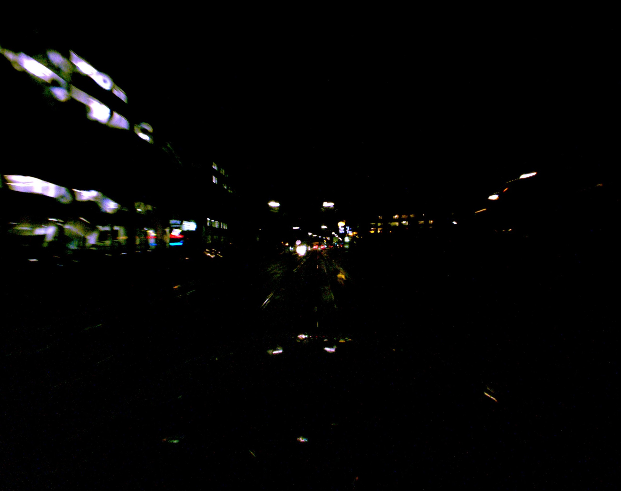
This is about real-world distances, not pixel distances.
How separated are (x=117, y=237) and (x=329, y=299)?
2826 cm

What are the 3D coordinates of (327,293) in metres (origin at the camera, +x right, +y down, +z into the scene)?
(0.40, 1.58, 7.61)

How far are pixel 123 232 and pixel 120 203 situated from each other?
325 cm

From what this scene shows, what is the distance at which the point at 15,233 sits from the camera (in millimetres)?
16554

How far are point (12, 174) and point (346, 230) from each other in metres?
59.5

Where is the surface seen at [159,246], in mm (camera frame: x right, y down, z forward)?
(-21096, 312, 31476)

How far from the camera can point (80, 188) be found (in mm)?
21135

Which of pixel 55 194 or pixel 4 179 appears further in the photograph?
pixel 55 194

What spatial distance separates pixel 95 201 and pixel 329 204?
94.4ft

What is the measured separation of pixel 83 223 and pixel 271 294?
24.2 meters

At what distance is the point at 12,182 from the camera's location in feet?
54.3

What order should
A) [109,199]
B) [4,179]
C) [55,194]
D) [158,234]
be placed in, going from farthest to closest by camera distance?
[158,234] → [109,199] → [55,194] → [4,179]

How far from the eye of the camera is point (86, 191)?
21643 millimetres

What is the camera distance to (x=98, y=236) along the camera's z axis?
22.9 m

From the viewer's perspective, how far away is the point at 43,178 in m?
18.2

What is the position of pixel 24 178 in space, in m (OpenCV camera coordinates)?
(-21.49, -4.79, 17.21)

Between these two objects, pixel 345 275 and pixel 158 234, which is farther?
pixel 158 234

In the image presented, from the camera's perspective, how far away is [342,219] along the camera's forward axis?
60.7 meters

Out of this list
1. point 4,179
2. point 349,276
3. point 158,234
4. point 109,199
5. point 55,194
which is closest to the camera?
point 349,276

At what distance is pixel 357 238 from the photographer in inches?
1640

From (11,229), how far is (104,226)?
694 centimetres

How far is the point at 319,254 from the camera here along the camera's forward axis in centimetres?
5324

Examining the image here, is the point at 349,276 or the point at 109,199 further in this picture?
the point at 109,199
